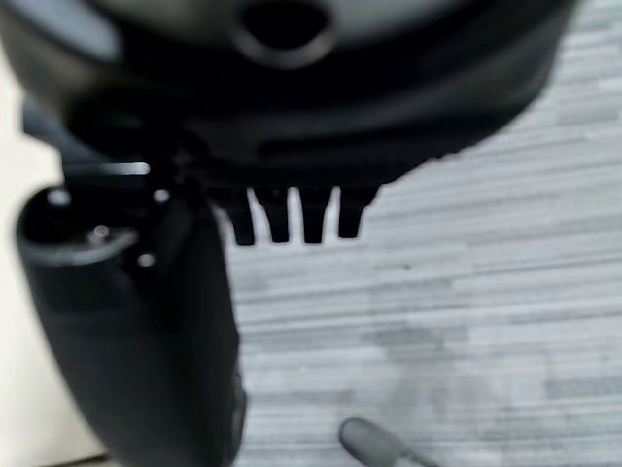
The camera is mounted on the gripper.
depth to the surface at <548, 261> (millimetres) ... 568
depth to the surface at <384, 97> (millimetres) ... 49
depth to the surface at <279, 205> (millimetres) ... 114
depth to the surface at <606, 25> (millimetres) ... 720
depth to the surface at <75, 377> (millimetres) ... 76
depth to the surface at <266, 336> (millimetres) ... 651
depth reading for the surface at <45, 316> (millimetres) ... 68
